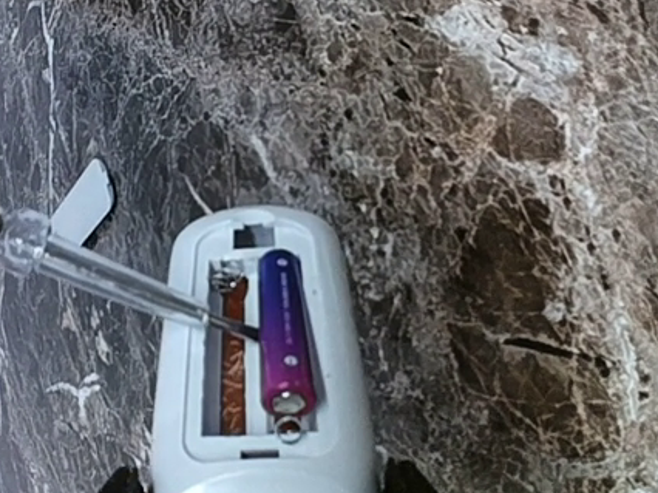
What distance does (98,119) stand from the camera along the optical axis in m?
0.222

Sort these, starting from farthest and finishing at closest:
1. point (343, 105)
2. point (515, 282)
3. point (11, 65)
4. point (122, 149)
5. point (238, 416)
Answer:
point (11, 65) → point (122, 149) → point (343, 105) → point (515, 282) → point (238, 416)

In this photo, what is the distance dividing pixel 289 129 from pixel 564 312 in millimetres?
94

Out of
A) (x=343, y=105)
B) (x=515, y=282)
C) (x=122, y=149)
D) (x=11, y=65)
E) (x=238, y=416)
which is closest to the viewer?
(x=238, y=416)

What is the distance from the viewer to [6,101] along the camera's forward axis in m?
0.294

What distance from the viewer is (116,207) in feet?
0.701

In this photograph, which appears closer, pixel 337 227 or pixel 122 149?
pixel 337 227

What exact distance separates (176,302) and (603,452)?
0.339ft

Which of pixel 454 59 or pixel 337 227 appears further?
pixel 337 227

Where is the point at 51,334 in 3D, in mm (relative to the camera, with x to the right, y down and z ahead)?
(-151, 51, 261)

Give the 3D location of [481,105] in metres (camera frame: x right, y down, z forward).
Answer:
(0.037, -0.033, 0.122)

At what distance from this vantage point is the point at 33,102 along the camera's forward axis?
0.266 m

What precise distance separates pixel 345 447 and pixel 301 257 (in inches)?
1.90

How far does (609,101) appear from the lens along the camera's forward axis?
10.3cm

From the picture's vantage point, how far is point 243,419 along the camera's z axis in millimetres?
97

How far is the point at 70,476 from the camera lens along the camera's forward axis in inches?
10.35

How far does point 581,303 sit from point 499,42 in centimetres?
6.3

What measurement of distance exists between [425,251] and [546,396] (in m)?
0.047

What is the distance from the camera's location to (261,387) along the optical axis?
9.9cm

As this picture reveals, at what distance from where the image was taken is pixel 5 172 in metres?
0.296

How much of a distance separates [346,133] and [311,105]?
0.051ft

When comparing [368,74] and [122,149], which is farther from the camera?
[122,149]

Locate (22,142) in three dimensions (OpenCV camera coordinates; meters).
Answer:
(-0.183, -0.061, 0.277)
